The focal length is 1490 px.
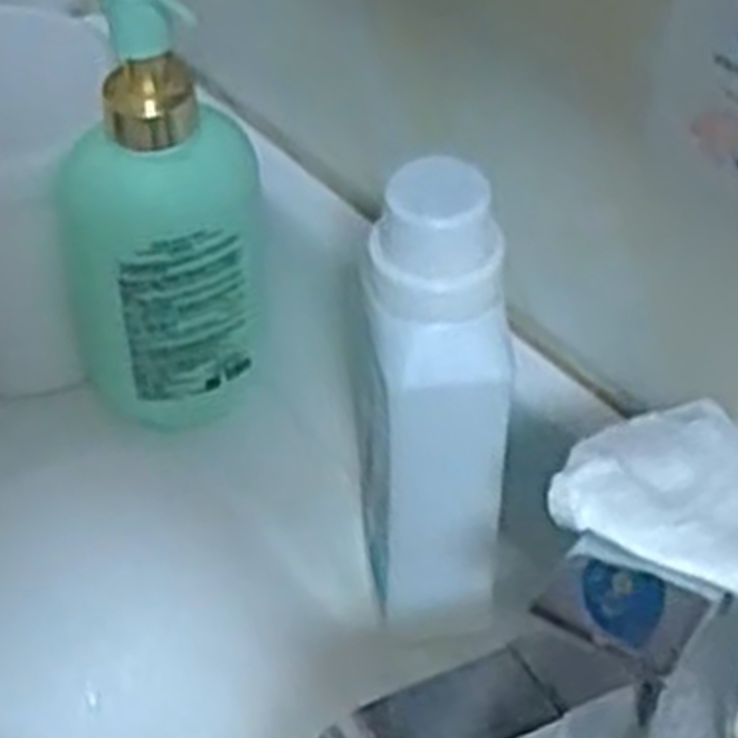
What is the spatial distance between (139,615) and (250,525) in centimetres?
7.0

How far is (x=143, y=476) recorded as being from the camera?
2.234ft

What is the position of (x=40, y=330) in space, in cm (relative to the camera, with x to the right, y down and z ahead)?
(-15.1, -1.8, 67.6)

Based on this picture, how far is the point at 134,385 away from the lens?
0.644 metres

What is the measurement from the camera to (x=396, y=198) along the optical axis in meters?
0.471

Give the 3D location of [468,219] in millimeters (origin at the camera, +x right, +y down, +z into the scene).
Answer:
(30, -46, 467)

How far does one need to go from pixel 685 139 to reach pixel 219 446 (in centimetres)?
27.3

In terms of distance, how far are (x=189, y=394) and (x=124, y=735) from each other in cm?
15.7

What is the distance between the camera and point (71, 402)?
697mm

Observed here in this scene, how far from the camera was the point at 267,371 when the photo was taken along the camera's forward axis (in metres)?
0.691

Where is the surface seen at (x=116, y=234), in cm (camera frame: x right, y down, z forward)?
(-10.0, -5.3, 58.7)

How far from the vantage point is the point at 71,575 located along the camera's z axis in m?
0.670

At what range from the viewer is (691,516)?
0.427 m

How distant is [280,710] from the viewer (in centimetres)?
66.8

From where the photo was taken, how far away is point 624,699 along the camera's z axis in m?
0.477

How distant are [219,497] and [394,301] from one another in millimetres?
225

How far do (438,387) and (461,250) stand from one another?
4.8 centimetres

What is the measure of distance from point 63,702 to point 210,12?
392 mm
